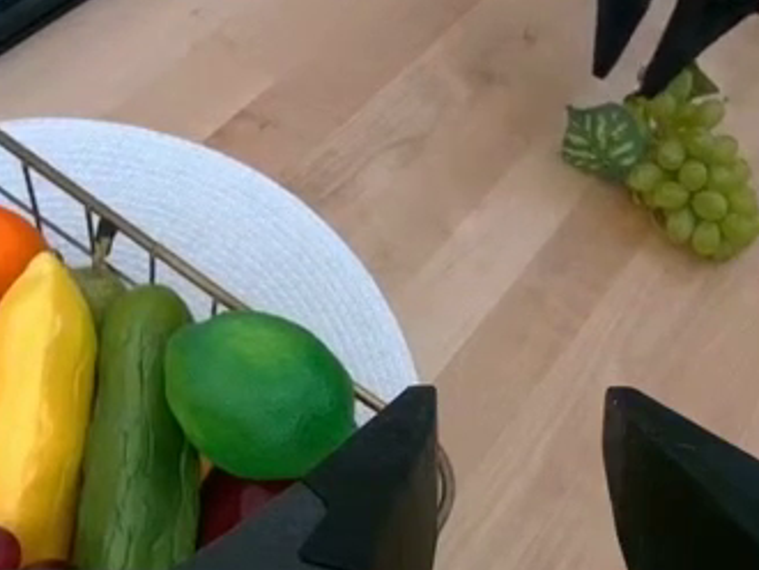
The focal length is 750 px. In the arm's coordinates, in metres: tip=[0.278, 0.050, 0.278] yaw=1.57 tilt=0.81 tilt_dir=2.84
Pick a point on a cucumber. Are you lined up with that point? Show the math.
Cucumber: at (139, 463)
Spot straight below the gripper: (302, 559)
Offset right in the image ≈ -0.068 m
Offset up in the image ≈ 0.020 m
Image right, in the arm's axes = (cos(yaw), sin(yaw)) = (cos(1.57), sin(1.57)) = (0.001, 1.000)
Image up, in the arm's axes = (-sin(yaw), cos(yaw)) = (-1.000, 0.001)
Move = offset right × image right + offset up × image up = -0.068 × (0.001, 1.000) + 0.020 × (-1.000, 0.001) = (-0.020, -0.068) m
New position = tip + move = (0.278, 0.050) + (-0.020, -0.068) = (0.258, -0.018) m
Length of the move = √((-0.020)² + (-0.068)²) = 0.071 m
Lined up (within 0.02 m)? 0.071 ≥ 0.02, so no
